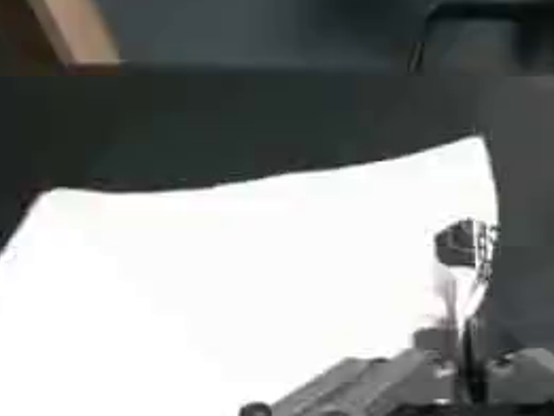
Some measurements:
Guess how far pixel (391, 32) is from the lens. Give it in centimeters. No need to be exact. 191
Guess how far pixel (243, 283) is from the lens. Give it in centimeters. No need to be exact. 26
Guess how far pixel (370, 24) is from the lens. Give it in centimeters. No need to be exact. 196
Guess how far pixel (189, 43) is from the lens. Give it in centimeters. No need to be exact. 206
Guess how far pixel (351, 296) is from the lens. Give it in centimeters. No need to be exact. 24
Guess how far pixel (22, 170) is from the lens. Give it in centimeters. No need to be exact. 33
